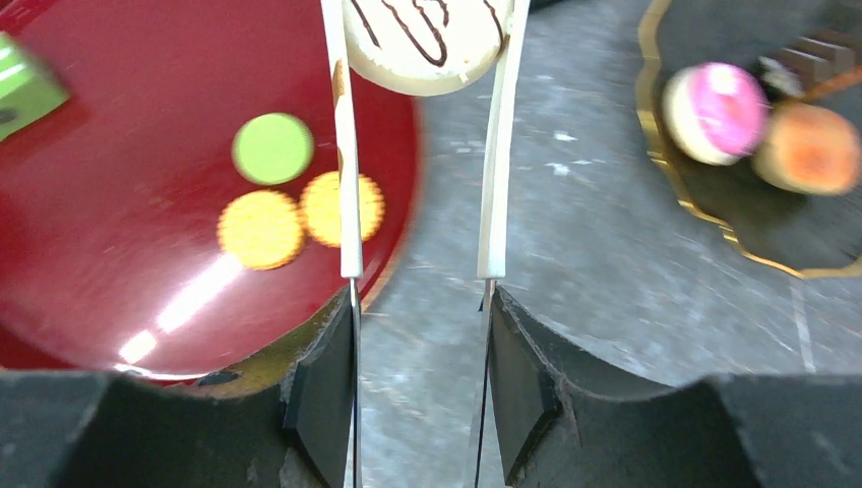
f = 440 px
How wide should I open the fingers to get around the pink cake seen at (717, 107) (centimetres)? 6.7 cm
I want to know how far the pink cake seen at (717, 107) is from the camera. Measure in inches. 11.2 in
